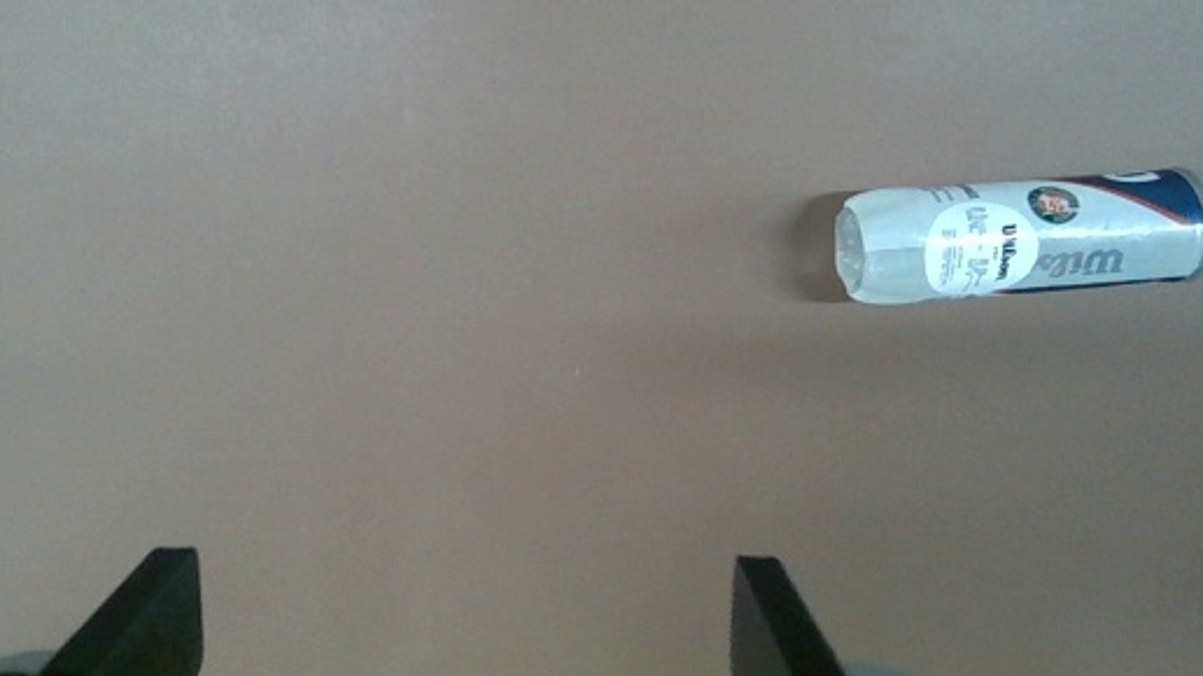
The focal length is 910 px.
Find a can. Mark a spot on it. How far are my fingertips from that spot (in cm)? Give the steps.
Where the fingertips would meet: pixel (468, 608), depth ≈ 16.4 cm
Can: pixel (1136, 227), depth ≈ 54.7 cm
Ahead = object depth − fingertip depth = 54.7 − 16.4 = 38.3 cm
Right of the fingertips ≈ 38.4 cm
Down from the fingertips ≈ -8.6 cm
Distance = √(ahead² + right² + down²) = √(38.3² + 38.4² + (-8.6)²) = 54.9 cm
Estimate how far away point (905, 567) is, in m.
0.67
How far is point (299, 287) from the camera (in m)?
0.64
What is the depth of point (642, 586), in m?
0.67
